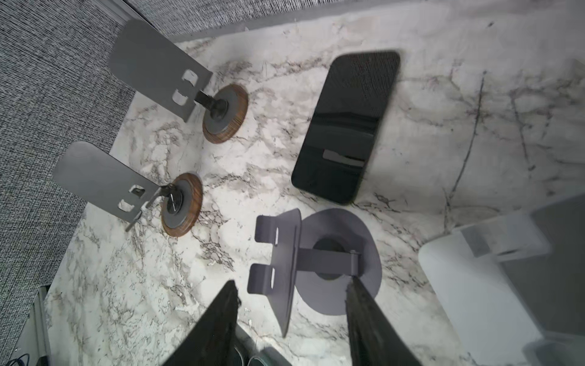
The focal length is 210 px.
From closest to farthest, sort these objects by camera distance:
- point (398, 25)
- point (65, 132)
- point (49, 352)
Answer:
point (398, 25)
point (49, 352)
point (65, 132)

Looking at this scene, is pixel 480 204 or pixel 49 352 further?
pixel 49 352

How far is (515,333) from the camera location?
0.117 meters

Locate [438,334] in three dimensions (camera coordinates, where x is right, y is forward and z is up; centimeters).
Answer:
(10.4, 13.7, -10.0)

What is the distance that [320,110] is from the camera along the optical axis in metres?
0.224

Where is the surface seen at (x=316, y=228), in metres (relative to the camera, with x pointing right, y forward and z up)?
(0.032, 0.200, -0.049)

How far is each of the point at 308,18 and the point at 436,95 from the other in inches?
7.96

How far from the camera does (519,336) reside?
11.6cm

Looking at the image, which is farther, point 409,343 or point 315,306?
point 315,306

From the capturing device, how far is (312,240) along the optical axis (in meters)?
0.199

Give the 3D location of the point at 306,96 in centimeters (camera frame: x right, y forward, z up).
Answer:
(2.8, 25.0, 9.0)

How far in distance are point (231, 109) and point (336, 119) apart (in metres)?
0.166

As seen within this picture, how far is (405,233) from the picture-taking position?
162 millimetres

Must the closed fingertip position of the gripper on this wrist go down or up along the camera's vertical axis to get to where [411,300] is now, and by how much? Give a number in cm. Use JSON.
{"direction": "down", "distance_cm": 3.5}

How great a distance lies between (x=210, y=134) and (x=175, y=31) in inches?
16.64

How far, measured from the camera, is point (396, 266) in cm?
15.9

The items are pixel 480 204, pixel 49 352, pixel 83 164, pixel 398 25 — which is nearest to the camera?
pixel 480 204

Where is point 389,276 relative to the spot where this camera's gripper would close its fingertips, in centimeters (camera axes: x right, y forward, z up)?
(8.4, 6.6, -2.4)

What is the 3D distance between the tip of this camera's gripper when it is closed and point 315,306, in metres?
0.110

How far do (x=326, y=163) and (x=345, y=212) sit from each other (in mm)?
48

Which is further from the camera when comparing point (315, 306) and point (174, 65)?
point (174, 65)

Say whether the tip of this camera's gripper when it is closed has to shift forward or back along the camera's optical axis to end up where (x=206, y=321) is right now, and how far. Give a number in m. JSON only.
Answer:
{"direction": "back", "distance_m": 0.025}

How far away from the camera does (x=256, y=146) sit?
273 mm

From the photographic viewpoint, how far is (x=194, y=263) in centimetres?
27.6

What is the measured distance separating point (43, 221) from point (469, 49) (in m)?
0.905

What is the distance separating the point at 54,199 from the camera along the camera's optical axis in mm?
551

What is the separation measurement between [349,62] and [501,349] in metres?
0.238
